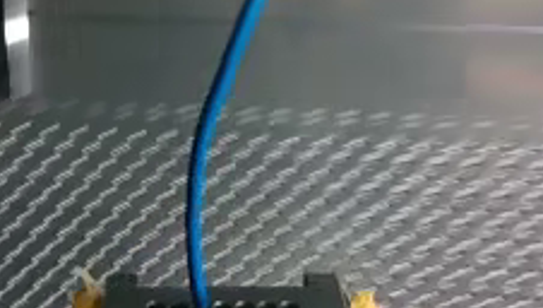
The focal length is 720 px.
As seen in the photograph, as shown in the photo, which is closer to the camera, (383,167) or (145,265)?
(383,167)

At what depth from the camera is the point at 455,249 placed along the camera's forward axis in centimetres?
47.6

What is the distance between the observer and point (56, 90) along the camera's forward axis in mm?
463

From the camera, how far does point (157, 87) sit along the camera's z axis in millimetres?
459

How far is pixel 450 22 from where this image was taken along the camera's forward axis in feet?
1.428

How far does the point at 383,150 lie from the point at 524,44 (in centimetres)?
9.9

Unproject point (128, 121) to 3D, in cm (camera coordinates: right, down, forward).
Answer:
(-9.3, -2.1, 46.6)

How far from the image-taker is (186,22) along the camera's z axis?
44.5 cm

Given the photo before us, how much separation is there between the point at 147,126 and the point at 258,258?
11.6cm

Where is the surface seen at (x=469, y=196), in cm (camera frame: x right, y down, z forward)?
(12.3, 2.7, 46.5)

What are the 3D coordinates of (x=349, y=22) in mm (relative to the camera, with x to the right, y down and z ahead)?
(45, -76, 439)

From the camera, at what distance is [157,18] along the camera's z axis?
44.6cm

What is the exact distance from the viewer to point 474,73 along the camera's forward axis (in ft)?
1.453

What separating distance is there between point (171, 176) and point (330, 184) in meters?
0.104

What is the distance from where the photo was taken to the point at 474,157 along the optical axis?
458 mm

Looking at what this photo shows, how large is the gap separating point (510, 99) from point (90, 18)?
258mm

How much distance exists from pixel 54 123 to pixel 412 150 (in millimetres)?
231

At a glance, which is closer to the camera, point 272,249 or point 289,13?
point 289,13

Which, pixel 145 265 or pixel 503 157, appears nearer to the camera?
pixel 503 157

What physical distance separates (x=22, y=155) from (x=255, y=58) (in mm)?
171

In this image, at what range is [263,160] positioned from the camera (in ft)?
1.533
